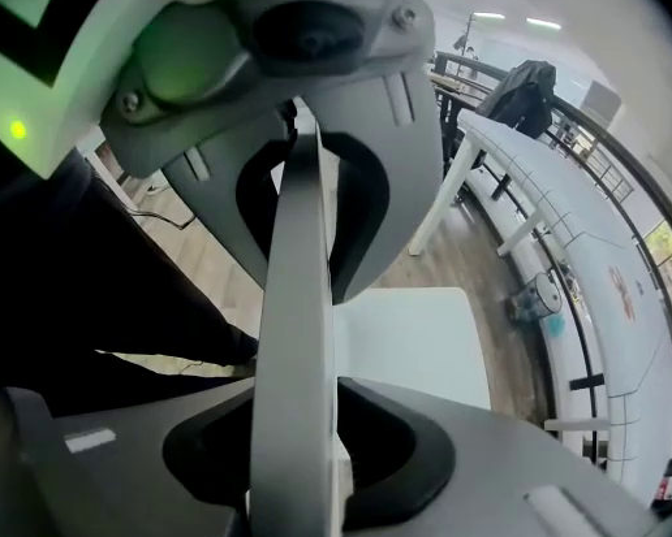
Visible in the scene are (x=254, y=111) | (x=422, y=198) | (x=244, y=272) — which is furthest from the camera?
(x=244, y=272)

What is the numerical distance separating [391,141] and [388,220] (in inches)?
1.05

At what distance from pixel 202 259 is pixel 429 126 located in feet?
3.94

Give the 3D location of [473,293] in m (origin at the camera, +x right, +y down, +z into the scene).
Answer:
(0.779, 0.130, 1.010)

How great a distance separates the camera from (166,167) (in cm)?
5.0

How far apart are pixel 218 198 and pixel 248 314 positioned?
0.89m

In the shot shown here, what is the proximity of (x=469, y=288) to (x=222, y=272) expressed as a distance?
4.484 feet

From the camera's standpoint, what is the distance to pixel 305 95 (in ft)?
0.14

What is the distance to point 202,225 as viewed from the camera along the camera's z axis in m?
1.08

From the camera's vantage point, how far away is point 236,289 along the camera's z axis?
34.99 inches

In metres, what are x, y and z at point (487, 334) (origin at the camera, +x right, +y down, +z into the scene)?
(0.814, 0.337, 0.894)

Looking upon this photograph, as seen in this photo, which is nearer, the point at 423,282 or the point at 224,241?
the point at 224,241

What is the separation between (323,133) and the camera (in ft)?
0.17

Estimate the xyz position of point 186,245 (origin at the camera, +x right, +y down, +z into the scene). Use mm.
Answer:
(-912, -156, 1003)

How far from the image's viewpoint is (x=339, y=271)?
3.69 inches

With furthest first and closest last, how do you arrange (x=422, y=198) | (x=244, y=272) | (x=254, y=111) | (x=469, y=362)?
(x=244, y=272) → (x=469, y=362) → (x=422, y=198) → (x=254, y=111)

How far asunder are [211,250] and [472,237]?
1.66 metres

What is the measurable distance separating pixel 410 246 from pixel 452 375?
0.78 meters

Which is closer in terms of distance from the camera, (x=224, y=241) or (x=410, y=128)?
(x=410, y=128)

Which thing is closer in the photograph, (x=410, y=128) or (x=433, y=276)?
(x=410, y=128)

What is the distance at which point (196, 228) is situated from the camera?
106.6 cm

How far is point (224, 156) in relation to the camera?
0.171ft

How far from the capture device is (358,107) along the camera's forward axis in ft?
0.15
